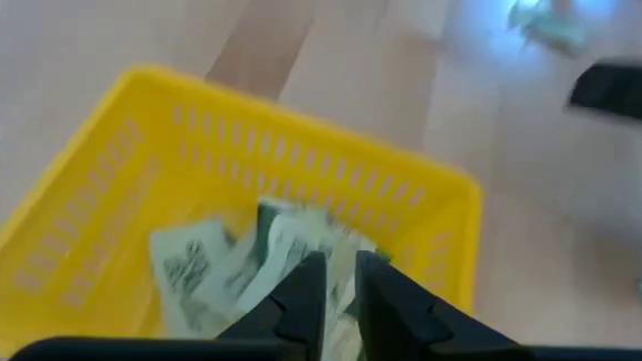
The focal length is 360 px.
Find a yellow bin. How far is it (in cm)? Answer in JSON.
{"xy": [182, 149], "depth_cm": 17.7}
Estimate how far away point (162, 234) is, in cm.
16.7
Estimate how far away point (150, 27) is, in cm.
23.9
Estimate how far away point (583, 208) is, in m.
0.214
